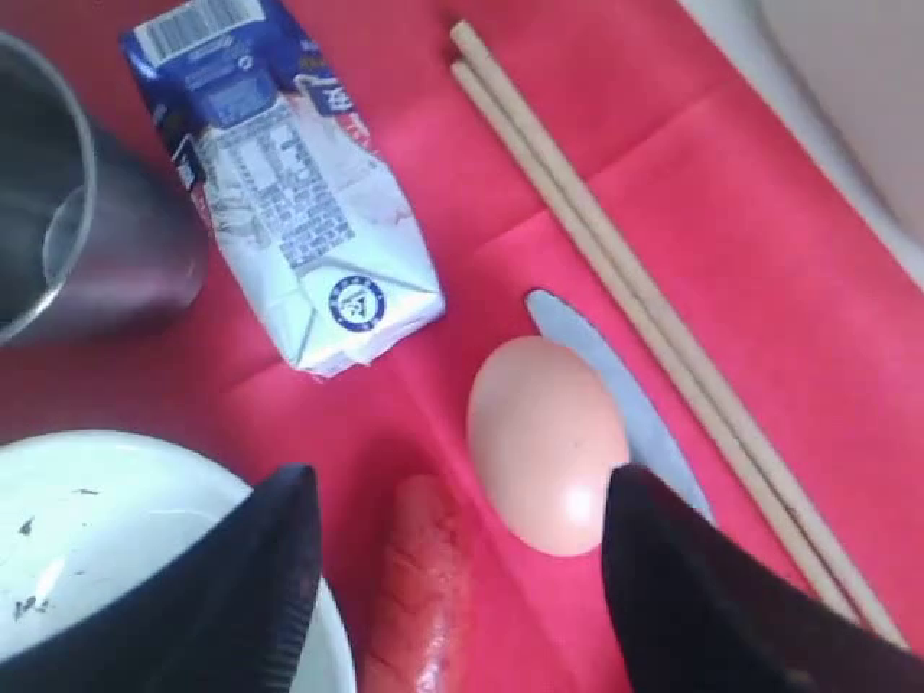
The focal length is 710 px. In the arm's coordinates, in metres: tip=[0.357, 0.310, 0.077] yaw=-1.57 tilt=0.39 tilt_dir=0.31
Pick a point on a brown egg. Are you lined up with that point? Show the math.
Brown egg: at (546, 436)
Where the gripper would land: (491, 453)
Error right in the image ≈ 0.014 m
Error up in the image ≈ 0.005 m
Image right, in the arm's axes = (cos(yaw), sin(yaw)) = (cos(-1.57), sin(-1.57)) = (0.001, -1.000)
Image up, in the arm's axes = (-sin(yaw), cos(yaw)) = (1.000, 0.001)
Move = error right × image right + error up × image up = 0.014 × (0.001, -1.000) + 0.005 × (1.000, 0.001) = (0.005, -0.014) m
Target = tip + move = (0.357, 0.310) + (0.005, -0.014) = (0.362, 0.296) m
Distance to move = √(0.005² + (-0.014)²) = 0.015 m
Lined up (within 0.02 m)? 0.015 < 0.02, so yes
